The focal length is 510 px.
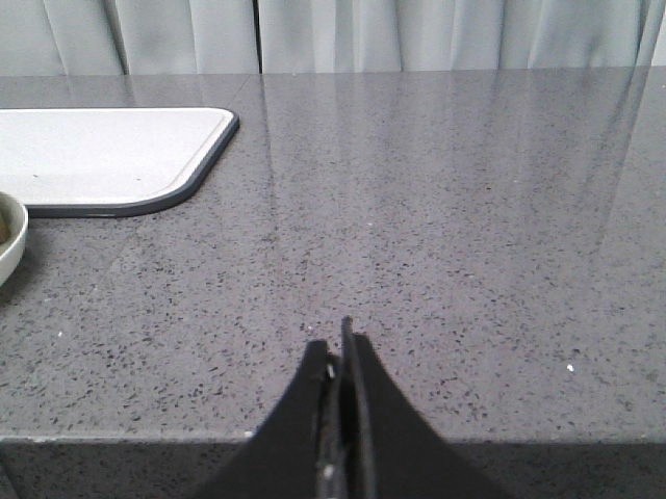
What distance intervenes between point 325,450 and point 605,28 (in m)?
0.784

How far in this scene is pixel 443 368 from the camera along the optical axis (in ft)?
0.716

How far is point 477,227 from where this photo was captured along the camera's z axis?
1.064 ft

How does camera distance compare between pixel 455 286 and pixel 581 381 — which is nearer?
pixel 581 381

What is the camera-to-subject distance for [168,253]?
0.302 meters

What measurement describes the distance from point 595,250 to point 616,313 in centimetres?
6.0

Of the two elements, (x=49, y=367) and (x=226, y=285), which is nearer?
(x=49, y=367)

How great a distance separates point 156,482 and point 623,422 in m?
0.176

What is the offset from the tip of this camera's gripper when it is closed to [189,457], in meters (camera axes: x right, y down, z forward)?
(-0.055, 0.049, 0.074)

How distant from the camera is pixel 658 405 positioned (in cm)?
20.0

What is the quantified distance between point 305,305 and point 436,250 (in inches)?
3.57

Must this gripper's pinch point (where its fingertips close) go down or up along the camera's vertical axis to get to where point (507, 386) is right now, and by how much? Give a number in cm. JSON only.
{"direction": "down", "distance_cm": 2.8}

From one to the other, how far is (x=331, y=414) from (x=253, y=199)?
0.287 metres

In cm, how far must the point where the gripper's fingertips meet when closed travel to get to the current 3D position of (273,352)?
11.6

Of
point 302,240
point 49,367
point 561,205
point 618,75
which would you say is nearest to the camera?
point 49,367

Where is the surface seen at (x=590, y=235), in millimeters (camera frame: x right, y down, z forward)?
(158, -1, 313)

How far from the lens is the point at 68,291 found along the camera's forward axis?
0.270 metres

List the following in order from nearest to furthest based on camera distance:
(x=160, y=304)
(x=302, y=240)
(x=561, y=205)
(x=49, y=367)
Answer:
(x=49, y=367) → (x=160, y=304) → (x=302, y=240) → (x=561, y=205)

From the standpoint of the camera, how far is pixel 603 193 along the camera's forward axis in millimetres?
364

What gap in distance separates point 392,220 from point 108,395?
0.639 ft

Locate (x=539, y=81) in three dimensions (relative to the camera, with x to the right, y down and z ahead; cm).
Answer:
(26.5, -19.7, 65.3)

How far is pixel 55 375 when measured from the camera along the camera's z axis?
8.58 inches

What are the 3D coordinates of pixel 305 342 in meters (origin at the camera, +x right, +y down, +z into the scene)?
(-0.011, 0.048, 0.233)

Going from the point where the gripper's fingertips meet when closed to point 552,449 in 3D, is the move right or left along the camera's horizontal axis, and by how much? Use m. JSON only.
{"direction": "right", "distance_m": 0.078}

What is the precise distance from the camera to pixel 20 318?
0.251m

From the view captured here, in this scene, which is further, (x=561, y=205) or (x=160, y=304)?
(x=561, y=205)

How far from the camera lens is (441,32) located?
27.61 inches
